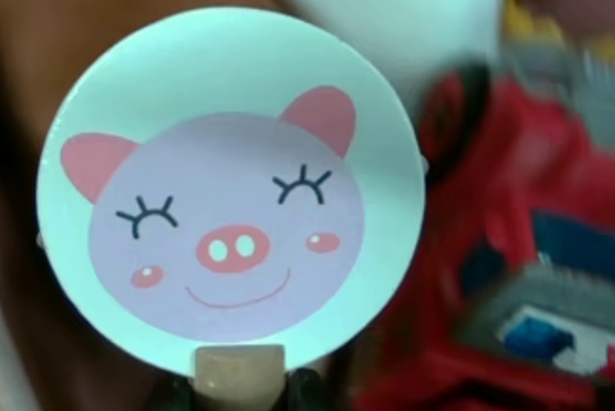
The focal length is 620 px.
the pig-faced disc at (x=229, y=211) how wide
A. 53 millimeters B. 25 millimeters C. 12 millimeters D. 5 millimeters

A

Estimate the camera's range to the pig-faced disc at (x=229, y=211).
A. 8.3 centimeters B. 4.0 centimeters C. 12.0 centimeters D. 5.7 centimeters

A

